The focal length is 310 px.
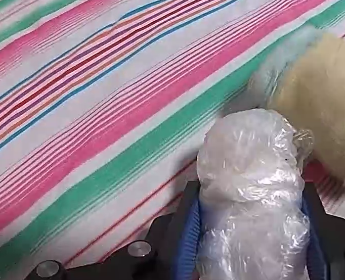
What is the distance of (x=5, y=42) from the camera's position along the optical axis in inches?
7.51

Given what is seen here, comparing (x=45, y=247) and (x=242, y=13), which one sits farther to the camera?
(x=242, y=13)

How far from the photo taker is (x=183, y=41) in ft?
0.596

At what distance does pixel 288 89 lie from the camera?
0.398ft

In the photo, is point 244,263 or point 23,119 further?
point 23,119

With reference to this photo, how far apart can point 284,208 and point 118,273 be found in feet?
0.182

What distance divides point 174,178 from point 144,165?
0.015 m

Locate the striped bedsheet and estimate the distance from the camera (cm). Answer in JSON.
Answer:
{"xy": [80, 58], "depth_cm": 17.8}

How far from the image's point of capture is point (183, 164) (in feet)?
0.471

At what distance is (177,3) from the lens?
201mm

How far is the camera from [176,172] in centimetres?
14.2

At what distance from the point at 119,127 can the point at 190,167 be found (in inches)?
1.62

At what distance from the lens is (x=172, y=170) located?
5.62 inches

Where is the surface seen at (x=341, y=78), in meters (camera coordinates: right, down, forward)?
(0.071, -0.025, 0.115)

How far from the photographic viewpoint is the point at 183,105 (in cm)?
15.9

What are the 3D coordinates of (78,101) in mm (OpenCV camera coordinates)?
(-52, -20, 164)

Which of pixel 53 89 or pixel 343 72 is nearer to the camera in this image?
pixel 343 72

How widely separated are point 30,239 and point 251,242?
0.099m

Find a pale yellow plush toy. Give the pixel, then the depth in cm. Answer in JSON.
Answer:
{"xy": [339, 108], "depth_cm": 11.3}
